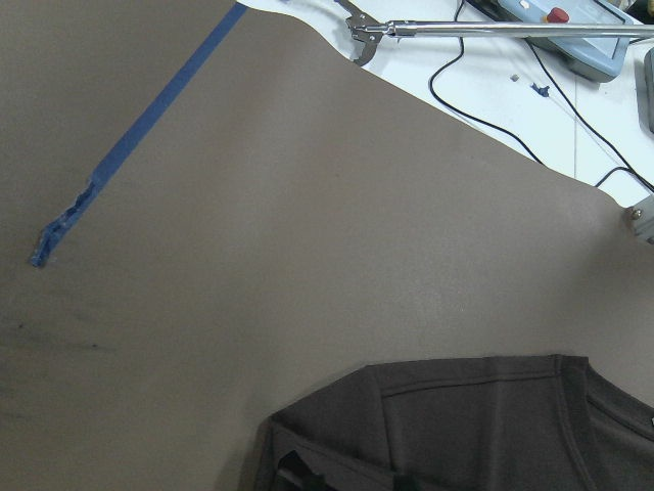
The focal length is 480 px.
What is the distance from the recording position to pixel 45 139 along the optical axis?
0.866ft

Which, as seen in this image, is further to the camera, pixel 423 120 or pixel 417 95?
pixel 417 95

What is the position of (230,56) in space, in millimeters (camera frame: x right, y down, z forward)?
(-70, -137, 341)

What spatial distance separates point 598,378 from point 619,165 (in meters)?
0.441

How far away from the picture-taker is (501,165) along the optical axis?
0.389 m

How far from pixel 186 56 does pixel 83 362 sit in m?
0.215

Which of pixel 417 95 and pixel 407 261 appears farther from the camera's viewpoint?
pixel 417 95

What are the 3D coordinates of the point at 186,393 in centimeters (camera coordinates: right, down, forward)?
(-6.8, 7.0, 22.8)

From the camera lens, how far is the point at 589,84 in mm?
718

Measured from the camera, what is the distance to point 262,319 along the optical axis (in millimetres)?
258

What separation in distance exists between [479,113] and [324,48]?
0.941 feet

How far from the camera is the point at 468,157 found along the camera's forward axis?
380mm

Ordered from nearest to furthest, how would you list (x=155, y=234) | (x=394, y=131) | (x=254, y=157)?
(x=155, y=234)
(x=254, y=157)
(x=394, y=131)

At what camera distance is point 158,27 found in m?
0.331

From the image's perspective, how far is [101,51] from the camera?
30.5cm

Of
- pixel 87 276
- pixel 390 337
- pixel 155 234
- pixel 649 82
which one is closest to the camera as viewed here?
pixel 87 276

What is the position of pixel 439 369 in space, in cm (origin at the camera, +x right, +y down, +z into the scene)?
(6.6, 7.2, 28.1)

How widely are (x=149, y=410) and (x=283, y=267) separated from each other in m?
0.103

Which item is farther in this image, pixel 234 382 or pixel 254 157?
pixel 254 157

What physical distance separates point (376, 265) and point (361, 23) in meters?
0.374

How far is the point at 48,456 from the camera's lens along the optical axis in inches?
7.80

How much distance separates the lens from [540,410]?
0.952 feet

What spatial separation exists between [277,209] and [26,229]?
0.439 feet
